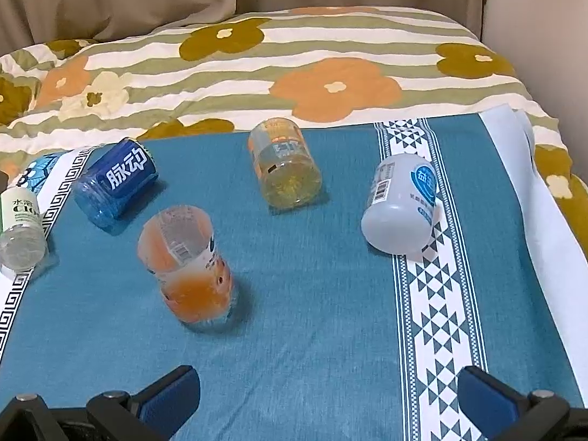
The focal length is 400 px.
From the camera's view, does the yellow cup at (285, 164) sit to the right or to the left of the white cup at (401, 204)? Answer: left
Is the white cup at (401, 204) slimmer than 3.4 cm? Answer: nope
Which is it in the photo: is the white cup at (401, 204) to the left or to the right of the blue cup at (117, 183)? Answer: right
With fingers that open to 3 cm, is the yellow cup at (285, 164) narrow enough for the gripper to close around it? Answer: nope
